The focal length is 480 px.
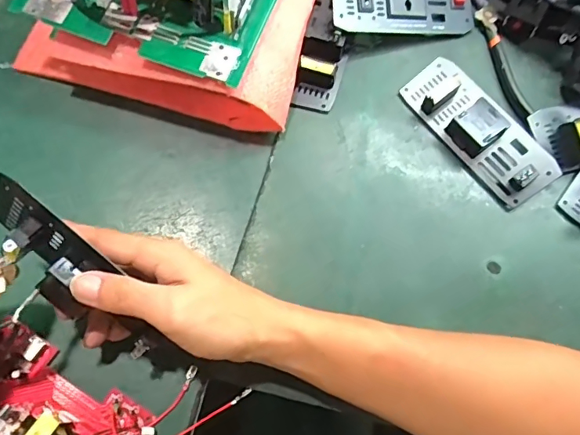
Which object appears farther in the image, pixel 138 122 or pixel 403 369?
pixel 138 122

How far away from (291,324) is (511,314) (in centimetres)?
18.3

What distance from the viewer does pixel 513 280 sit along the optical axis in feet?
1.22

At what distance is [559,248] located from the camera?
1.252ft

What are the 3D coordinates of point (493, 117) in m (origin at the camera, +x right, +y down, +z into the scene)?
(0.166, -0.082, 0.394)

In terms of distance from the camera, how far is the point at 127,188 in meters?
0.38

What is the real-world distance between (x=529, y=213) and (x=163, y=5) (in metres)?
0.34

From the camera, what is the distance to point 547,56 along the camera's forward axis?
44.5cm

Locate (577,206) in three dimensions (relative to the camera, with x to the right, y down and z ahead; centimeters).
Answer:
(23.4, -0.9, 39.4)

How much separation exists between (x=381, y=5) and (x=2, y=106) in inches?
13.14

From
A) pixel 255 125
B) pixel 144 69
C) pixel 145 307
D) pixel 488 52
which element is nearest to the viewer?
pixel 145 307

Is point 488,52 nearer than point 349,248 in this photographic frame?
No

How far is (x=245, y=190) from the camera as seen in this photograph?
386mm

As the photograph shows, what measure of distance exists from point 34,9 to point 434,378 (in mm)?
381

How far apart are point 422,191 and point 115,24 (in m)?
0.27

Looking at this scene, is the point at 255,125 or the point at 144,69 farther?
the point at 255,125

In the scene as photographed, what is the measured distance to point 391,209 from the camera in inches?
15.20

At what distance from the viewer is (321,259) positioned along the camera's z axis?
369 millimetres

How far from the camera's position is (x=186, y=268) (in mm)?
280

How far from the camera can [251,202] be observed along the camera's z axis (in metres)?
0.38

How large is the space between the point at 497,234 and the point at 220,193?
0.22 meters

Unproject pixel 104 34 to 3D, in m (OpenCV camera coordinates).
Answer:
(-0.139, -0.137, 0.354)

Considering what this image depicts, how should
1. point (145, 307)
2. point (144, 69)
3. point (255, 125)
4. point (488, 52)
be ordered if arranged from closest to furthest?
point (145, 307)
point (144, 69)
point (255, 125)
point (488, 52)
